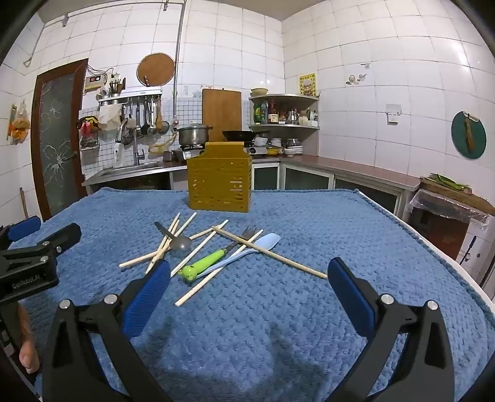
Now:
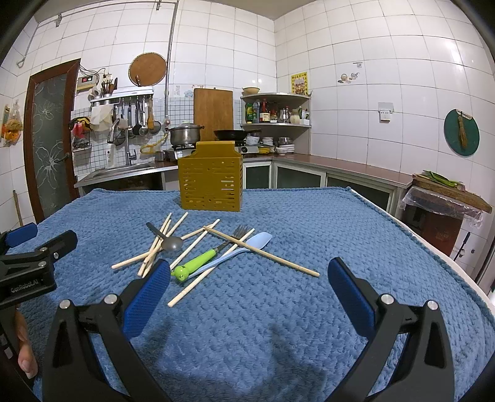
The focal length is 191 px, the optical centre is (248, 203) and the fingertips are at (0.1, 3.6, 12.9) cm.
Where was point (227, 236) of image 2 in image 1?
[235, 237]
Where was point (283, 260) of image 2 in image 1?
[291, 261]
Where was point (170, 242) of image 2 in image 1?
[178, 242]
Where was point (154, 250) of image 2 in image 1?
[162, 249]
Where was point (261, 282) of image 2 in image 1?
[269, 283]
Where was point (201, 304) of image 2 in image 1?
[208, 304]
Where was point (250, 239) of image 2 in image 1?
[259, 240]
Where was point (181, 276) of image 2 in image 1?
[189, 276]
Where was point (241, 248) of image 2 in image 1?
[250, 248]
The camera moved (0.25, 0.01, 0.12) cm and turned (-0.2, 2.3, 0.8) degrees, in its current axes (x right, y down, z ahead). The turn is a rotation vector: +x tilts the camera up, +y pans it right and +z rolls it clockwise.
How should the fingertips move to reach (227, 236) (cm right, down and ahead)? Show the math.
In image 1: (235, 237)
Lens distortion: small
With the camera's turn undone = (235, 237) rotated by (0.2, -2.3, -0.8) degrees = (228, 237)
Disparity in x = 228 - 227 = 1 px, too small to triangulate
Estimated depth ≈ 32.6 cm
Right of the camera ≈ -3.6 cm
Down from the camera ≈ 5.8 cm
From the fingertips = (right, down, depth) - fingertips = (-3.6, 5.8, 32.6) - (0.1, 3.6, 12.9) = (-3.7, 2.2, 19.7) cm
Is that point where the fingertips would close? no
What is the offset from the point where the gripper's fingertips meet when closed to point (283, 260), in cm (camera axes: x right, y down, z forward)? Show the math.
In image 1: (291, 261)
Lens distortion: small
With the camera's turn undone = (291, 261) rotated by (0.2, -2.3, -0.8) degrees = (284, 259)
Disparity in x = 284 - 283 = 1 px, too small to triangulate
Estimated depth ≈ 26.7 cm
Right of the camera ≈ 5.2 cm
Down from the camera ≈ 8.3 cm
From the fingertips = (right, down, depth) - fingertips = (5.2, 8.3, 26.7) - (0.1, 3.6, 12.9) = (5.1, 4.7, 13.8) cm
Is that point where the fingertips would close? no
